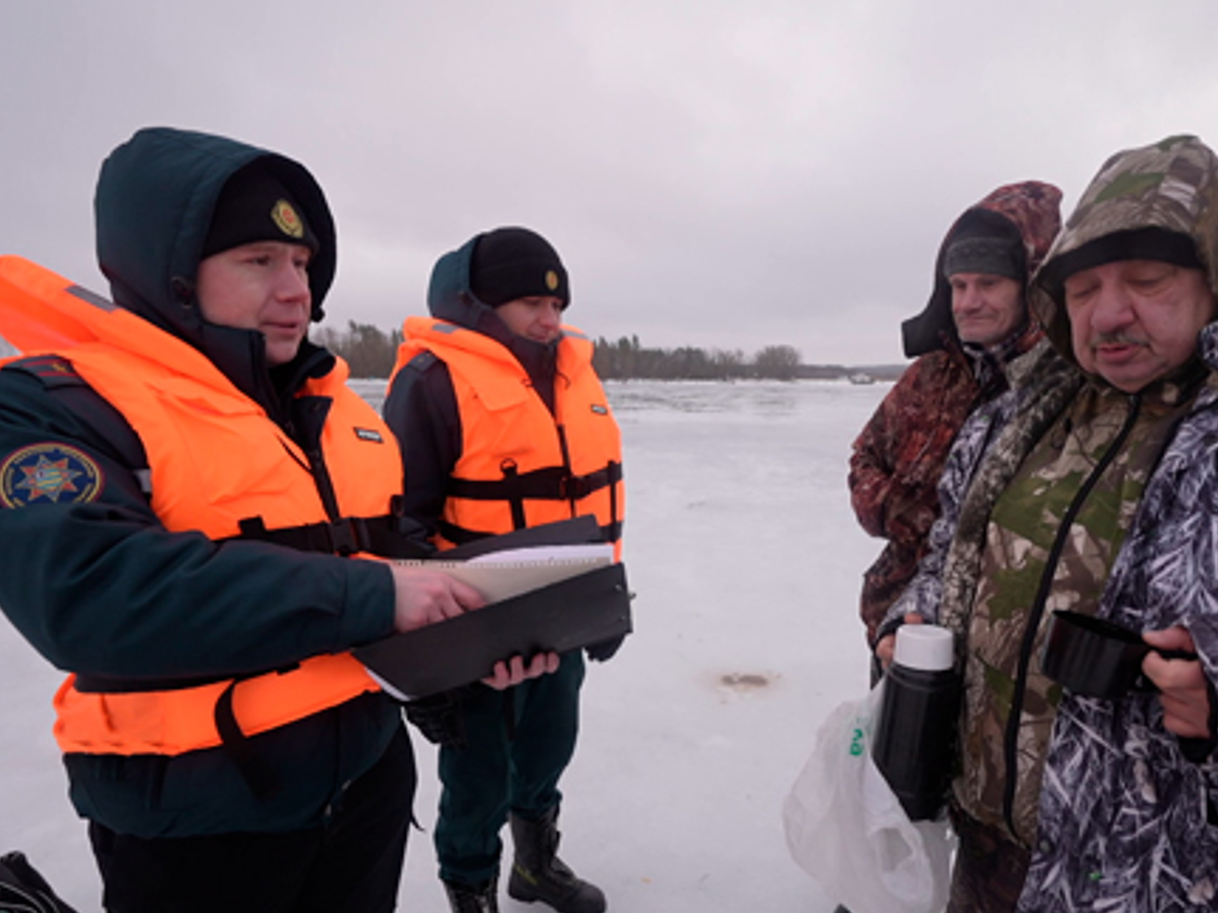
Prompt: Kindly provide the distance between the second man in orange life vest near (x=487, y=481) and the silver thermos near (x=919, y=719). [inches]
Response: It comes to 37 in.

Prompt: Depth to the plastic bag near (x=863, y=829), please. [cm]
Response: Somewhere near 133 cm.

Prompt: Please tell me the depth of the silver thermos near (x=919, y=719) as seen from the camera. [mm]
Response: Estimated at 1171 mm.

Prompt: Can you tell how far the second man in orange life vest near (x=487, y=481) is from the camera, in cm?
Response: Its depth is about 167 cm.

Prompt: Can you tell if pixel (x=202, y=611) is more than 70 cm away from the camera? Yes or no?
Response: Yes.

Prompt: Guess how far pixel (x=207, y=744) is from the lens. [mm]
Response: Pixel (x=207, y=744) sits about 1065 mm away.

